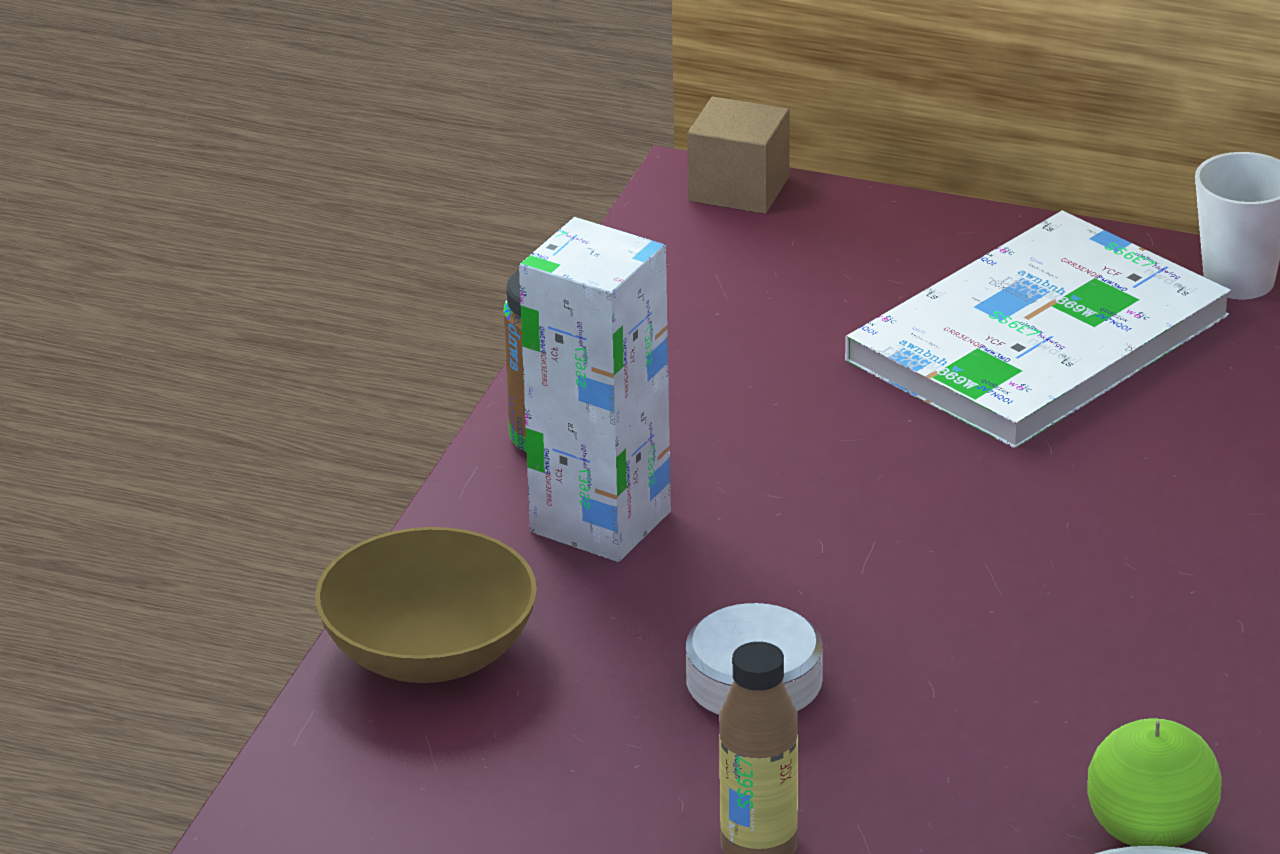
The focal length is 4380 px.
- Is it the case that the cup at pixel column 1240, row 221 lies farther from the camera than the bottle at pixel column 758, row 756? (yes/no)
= Yes
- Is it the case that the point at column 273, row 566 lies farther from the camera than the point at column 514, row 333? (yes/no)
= Yes
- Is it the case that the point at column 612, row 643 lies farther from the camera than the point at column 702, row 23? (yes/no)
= No
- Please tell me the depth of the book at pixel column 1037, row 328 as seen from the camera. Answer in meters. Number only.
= 3.04
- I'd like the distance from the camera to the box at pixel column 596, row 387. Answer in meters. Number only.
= 2.78
